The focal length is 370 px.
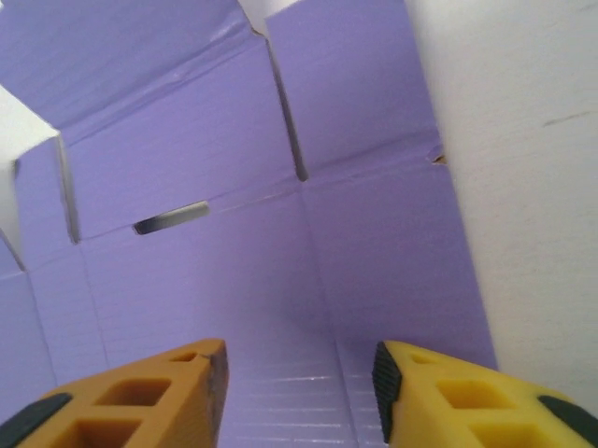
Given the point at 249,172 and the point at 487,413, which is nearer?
the point at 487,413

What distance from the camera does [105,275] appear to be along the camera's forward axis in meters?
0.15

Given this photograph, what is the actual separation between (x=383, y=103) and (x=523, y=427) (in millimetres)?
74

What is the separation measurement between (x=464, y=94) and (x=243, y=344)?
0.10 metres

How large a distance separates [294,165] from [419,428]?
0.236ft

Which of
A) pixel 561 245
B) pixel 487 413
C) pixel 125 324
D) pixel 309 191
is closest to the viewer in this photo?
pixel 487 413

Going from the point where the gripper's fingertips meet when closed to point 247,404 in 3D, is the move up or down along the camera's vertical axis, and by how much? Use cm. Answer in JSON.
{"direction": "down", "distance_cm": 2.4}

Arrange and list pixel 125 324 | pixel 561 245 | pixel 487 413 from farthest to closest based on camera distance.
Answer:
1. pixel 125 324
2. pixel 561 245
3. pixel 487 413

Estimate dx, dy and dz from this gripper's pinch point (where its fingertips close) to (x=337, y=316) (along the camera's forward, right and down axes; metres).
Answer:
(0.007, 0.009, -0.010)

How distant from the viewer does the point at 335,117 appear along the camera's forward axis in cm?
10.0

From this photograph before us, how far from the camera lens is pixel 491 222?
86 mm

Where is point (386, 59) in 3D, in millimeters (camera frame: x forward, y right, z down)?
(93, 22, -42)

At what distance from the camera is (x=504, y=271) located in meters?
0.09

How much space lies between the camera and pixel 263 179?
112mm

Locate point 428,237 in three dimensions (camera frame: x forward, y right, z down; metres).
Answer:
(0.089, 0.031, 0.003)

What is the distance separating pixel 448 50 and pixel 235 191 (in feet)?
0.23

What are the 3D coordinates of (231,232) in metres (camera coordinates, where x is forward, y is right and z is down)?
(0.119, -0.023, 0.003)

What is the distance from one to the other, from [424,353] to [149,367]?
6.0cm

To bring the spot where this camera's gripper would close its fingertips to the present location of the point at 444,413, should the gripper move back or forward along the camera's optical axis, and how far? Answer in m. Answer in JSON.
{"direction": "back", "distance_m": 0.034}

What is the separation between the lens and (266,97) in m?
0.11

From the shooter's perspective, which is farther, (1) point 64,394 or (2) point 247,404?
(2) point 247,404

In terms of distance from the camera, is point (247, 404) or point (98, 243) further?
point (98, 243)

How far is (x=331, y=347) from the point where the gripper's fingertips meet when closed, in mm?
11

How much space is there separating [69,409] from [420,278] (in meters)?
0.08

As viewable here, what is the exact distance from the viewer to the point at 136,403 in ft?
0.24

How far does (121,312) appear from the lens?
14.8 centimetres

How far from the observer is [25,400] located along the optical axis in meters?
0.19
